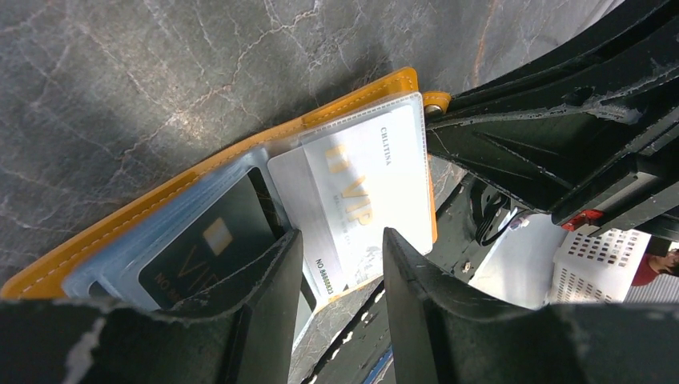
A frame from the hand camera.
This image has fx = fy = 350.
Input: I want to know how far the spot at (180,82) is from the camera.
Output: around 10.5 centimeters
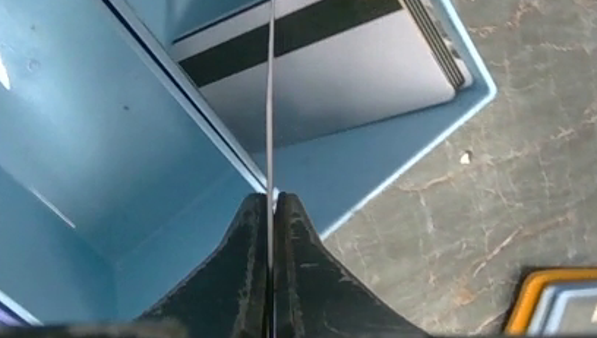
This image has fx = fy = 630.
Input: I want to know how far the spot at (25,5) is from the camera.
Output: around 20.2 centimeters
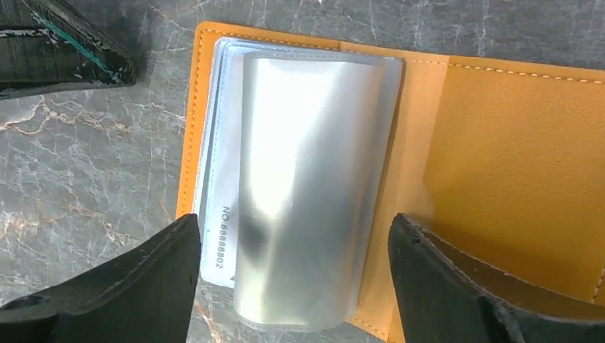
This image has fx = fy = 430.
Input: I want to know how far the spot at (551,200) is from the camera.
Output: around 12.0 centimeters
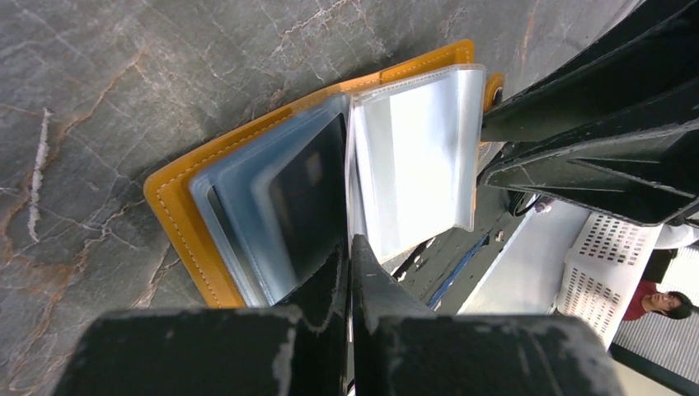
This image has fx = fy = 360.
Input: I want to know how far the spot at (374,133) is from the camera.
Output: around 15.2 centimeters
